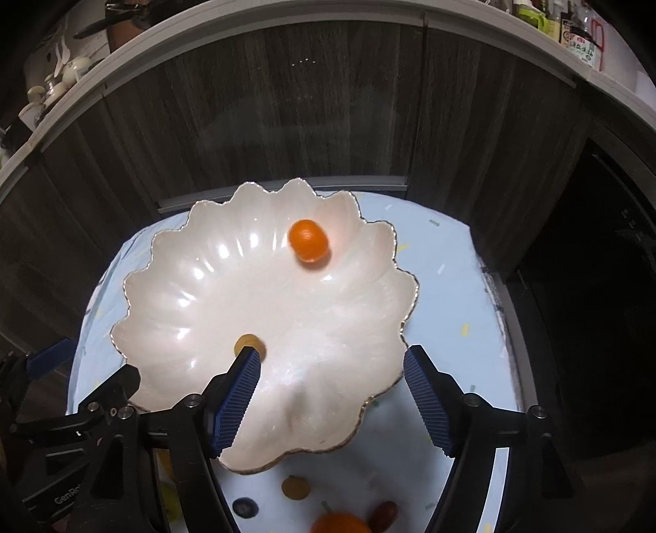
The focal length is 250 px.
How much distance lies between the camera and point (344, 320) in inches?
9.28

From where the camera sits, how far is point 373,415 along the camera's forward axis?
0.190m

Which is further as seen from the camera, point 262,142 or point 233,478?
point 262,142

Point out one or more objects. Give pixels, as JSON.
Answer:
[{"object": "blueberry", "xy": [245, 507]}, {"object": "dark reddish grape", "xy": [383, 515]}]

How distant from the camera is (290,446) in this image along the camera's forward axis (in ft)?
0.454

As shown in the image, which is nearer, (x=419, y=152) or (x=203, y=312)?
(x=203, y=312)

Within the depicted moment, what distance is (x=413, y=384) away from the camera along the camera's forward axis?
0.099m

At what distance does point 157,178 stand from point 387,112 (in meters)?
0.486

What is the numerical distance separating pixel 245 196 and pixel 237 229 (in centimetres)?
4.0

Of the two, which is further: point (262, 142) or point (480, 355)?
point (262, 142)

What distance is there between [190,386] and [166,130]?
44.8cm

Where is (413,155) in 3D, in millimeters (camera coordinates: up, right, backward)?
(238, 153, -412)

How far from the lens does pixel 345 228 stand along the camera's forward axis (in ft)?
0.822

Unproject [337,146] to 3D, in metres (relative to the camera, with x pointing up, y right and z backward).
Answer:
(0.244, 0.011, -0.407)

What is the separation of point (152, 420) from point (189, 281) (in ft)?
0.742

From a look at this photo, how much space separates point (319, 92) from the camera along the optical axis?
12.56 inches

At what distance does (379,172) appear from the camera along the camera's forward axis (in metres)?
0.453

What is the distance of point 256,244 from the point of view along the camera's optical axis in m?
0.281
